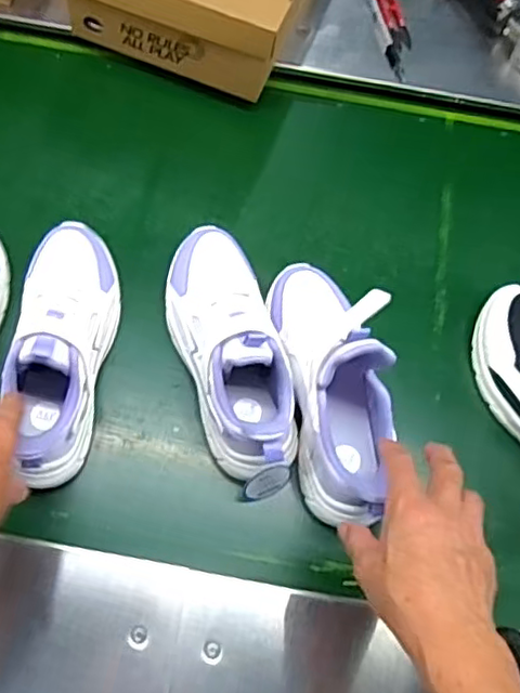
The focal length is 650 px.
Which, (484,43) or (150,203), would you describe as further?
(484,43)

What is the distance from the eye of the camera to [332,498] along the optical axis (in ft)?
1.934

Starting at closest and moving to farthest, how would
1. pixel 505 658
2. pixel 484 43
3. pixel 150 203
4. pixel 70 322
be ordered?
pixel 505 658 → pixel 70 322 → pixel 150 203 → pixel 484 43

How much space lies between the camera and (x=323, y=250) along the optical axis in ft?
2.311

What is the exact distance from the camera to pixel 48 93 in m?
0.740

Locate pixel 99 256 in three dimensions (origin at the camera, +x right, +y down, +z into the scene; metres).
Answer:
(-0.159, -0.089, 0.625)

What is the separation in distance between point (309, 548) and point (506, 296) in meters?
0.317

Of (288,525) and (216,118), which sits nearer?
(288,525)

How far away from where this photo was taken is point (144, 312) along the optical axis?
65.8 centimetres

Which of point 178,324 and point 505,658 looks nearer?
point 505,658

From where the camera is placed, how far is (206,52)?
686 millimetres

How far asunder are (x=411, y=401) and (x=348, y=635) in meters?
0.232

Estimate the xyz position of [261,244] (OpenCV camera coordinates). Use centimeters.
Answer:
(0.1, -11.2, 70.3)

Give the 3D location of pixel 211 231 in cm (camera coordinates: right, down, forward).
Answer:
(-4.9, -11.7, 64.8)

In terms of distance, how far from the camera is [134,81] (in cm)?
75.9

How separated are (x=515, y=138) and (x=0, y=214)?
1.991 ft

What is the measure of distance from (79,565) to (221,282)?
1.172 ft

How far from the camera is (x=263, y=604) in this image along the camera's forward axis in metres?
0.567

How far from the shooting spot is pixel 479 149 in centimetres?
78.7

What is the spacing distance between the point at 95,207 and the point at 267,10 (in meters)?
0.271

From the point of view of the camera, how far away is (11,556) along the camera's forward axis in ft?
2.333

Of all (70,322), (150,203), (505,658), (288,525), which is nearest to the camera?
(505,658)

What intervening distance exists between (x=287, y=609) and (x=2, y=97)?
630 mm
